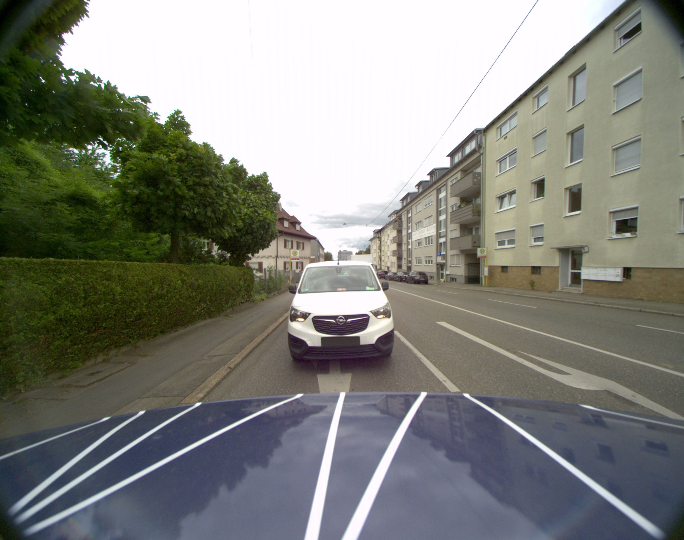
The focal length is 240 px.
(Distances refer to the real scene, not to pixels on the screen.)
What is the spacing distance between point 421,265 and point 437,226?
7.64m

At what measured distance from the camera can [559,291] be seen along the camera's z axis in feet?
45.5

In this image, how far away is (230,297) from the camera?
8296 mm

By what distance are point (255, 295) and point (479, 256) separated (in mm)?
17793

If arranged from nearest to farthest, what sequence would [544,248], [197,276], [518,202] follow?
1. [197,276]
2. [544,248]
3. [518,202]

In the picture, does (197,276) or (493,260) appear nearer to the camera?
(197,276)

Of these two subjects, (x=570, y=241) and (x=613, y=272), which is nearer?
(x=613, y=272)

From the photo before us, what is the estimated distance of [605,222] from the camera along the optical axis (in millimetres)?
11525

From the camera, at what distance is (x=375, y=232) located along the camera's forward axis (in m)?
79.8

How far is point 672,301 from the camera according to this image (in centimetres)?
929

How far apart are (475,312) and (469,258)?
17545 mm

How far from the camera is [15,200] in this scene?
23.1 ft

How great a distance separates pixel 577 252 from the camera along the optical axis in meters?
14.3

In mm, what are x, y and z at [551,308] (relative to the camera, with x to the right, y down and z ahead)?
(8554, 1479, 9864)

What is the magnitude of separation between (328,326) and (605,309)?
12321 millimetres

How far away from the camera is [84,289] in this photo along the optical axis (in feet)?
11.7

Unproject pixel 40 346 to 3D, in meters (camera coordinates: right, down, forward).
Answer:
(-3.76, 0.91, 2.99)

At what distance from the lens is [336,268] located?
5.48 metres

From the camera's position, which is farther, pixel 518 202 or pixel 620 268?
pixel 518 202

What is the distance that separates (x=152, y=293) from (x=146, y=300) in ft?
0.63

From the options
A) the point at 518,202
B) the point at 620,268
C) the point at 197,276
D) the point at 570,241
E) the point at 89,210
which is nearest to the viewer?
the point at 197,276

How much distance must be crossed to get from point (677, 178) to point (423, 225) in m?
26.5

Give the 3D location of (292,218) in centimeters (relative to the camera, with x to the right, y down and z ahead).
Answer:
(-729, -784, 3459)
